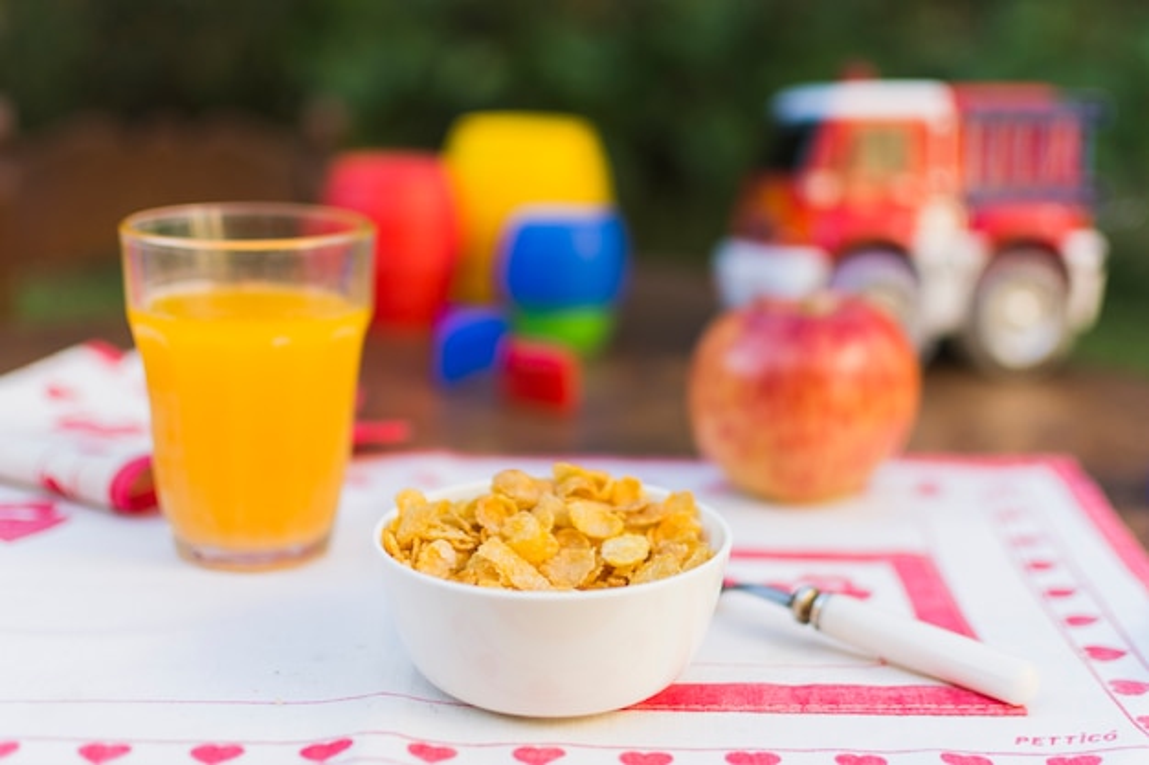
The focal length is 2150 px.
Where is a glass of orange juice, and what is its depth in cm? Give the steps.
Pixel: (248, 371)
Edges: (245, 202), (252, 569)
Apparent span = √((252 − 245)² + (569 − 202)²) = 367 px
Real span ≈ 12.0 cm
Depth = focal length × real span / apparent span = 2150 × 12.0 / 367 = 70.3 cm
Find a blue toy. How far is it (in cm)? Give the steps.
Pixel: (564, 257)
Edges: (500, 266), (628, 248)
Apparent span = √((628 − 500)² + (266 − 248)²) = 129 px
Real span ≈ 6.1 cm
Depth = focal length × real span / apparent span = 2150 × 6.1 / 129 = 101.7 cm
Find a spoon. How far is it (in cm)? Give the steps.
Pixel: (907, 641)
Edges: (727, 582), (1036, 688)
Apparent span = √((1036 − 727)² + (688 − 582)²) = 327 px
Real span ≈ 9.6 cm
Depth = focal length × real span / apparent span = 2150 × 9.6 / 327 = 63.1 cm
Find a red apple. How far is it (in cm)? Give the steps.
Pixel: (803, 395)
Edges: (691, 415), (920, 375)
Apparent span = √((920 − 691)² + (415 − 375)²) = 232 px
Real span ≈ 8.7 cm
Depth = focal length × real span / apparent span = 2150 × 8.7 / 232 = 80.6 cm
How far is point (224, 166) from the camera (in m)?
1.209
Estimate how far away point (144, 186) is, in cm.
118.3
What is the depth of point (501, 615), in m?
0.594
